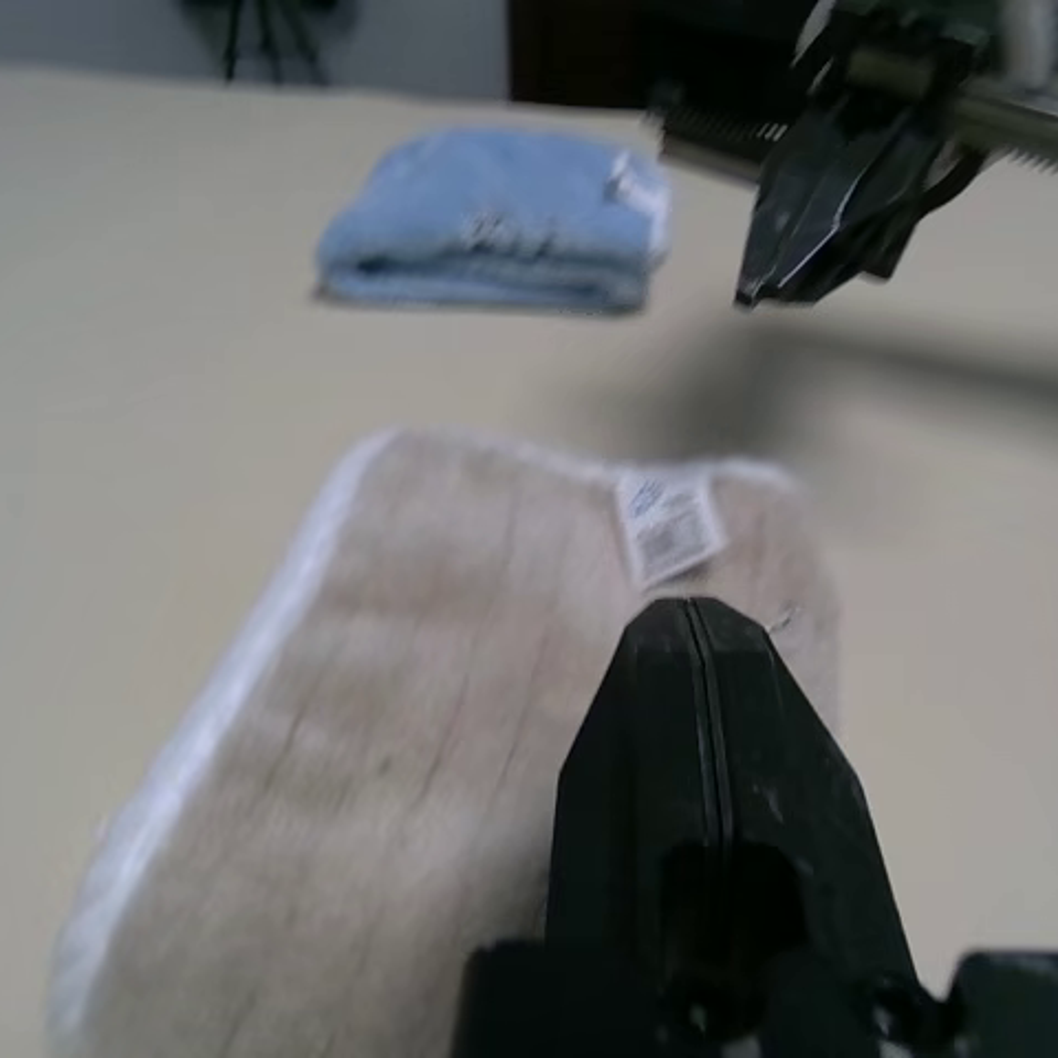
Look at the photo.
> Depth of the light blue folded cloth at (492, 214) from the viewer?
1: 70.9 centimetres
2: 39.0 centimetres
2
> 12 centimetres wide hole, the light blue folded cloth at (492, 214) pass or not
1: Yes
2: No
2
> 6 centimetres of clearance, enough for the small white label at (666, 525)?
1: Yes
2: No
1
